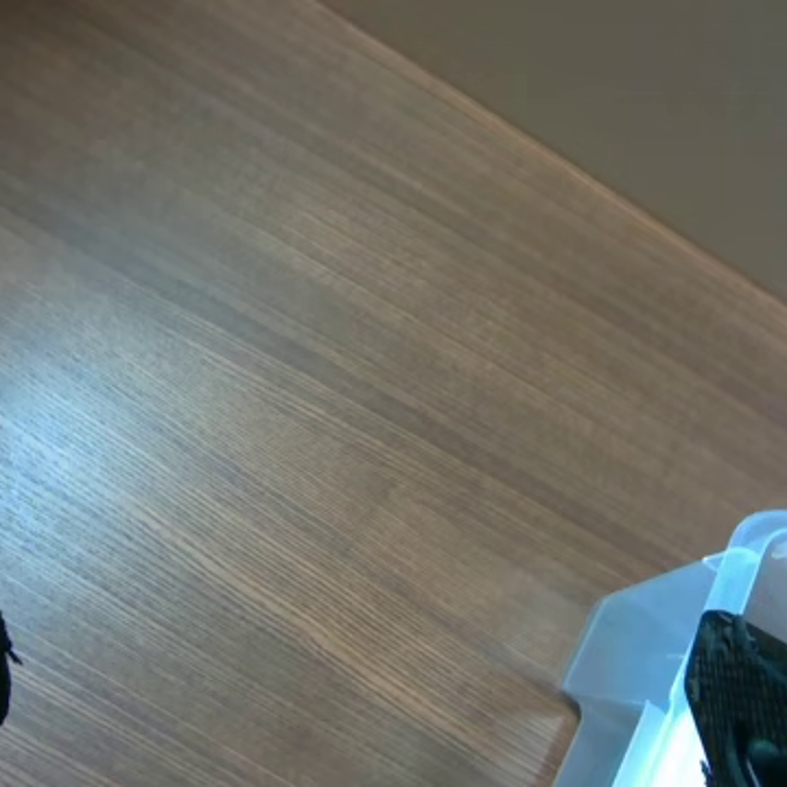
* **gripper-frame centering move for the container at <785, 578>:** right by 18.8 cm, then down by 13.5 cm
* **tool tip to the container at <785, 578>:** 28.8 cm
